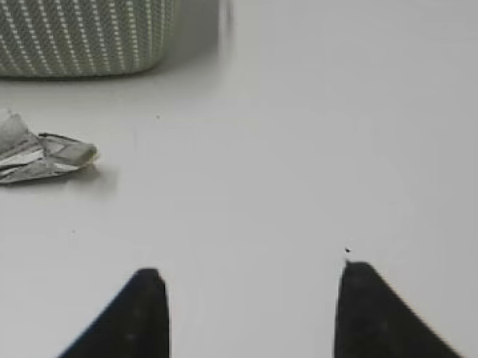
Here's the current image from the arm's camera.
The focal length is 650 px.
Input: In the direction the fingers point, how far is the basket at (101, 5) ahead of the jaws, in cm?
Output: For the fingertips to be even with the basket at (101, 5), the arm must advance 31.8 cm.
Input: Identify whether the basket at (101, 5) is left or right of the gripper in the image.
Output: For alignment with the basket at (101, 5), the direction of travel is left.
